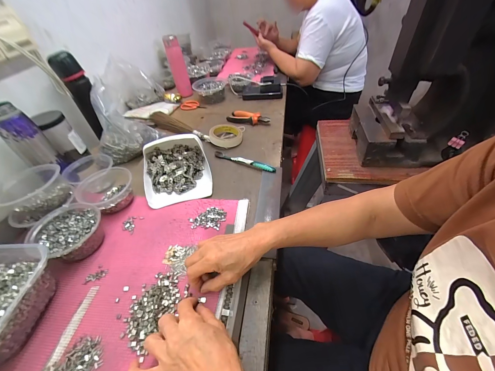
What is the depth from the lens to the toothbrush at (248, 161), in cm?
59.2
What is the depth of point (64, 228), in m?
0.41
